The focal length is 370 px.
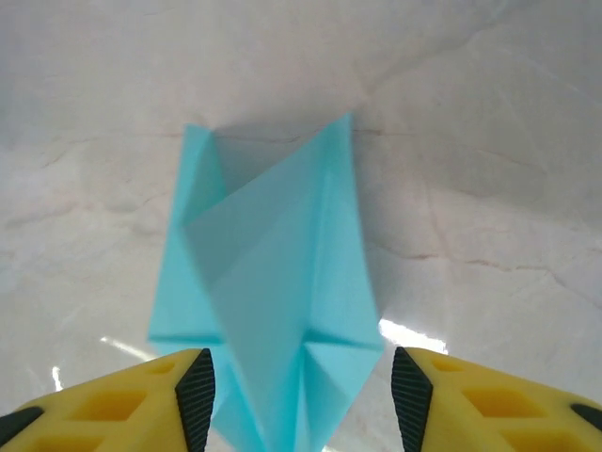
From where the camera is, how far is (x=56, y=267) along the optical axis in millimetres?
224

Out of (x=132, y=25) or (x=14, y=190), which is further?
(x=14, y=190)

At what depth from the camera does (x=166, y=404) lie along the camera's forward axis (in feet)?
0.214

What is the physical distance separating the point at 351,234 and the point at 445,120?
58 mm

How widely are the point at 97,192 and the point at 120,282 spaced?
0.052 metres

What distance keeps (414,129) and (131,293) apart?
0.566 ft

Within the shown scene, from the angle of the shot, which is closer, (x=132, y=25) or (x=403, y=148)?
(x=403, y=148)

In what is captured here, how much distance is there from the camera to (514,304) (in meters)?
0.147

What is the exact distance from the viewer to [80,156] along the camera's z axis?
0.199 m

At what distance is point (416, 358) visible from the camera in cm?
8.1

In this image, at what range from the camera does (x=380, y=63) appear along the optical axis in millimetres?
142

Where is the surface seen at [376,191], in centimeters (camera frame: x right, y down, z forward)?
(3.3, -1.5, 15.4)

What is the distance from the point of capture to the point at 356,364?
0.556 feet

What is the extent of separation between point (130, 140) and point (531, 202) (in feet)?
0.597

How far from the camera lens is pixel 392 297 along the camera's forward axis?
16.2cm

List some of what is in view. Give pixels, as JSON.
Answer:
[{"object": "paper plane", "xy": [274, 273]}]

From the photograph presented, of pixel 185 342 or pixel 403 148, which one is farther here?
pixel 185 342

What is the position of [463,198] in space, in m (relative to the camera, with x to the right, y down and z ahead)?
(0.065, -0.011, 0.144)
